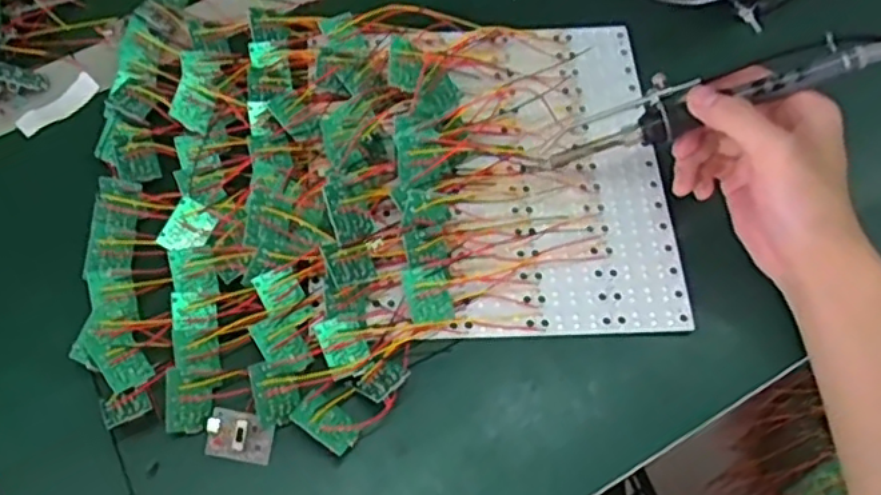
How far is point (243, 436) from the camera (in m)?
0.410
